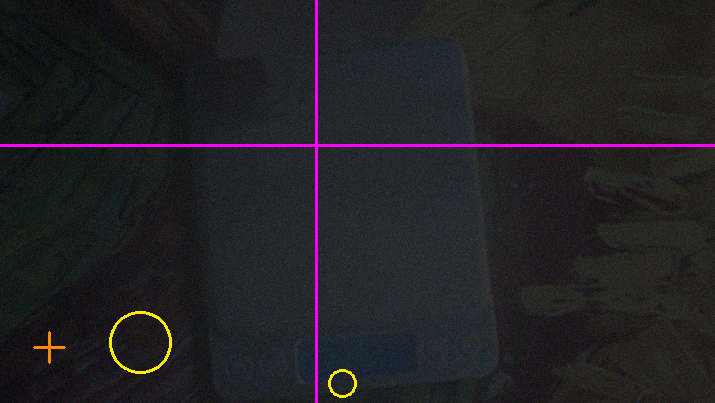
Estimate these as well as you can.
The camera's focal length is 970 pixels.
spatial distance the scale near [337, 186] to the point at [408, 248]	0.033 metres.
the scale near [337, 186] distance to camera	0.341 metres.
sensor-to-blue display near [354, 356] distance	0.338 metres.
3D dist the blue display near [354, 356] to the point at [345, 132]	0.079 metres.
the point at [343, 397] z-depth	0.343 metres.
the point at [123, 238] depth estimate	0.343 metres.
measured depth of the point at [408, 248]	0.342 metres.
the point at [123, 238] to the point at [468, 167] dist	0.125 metres.
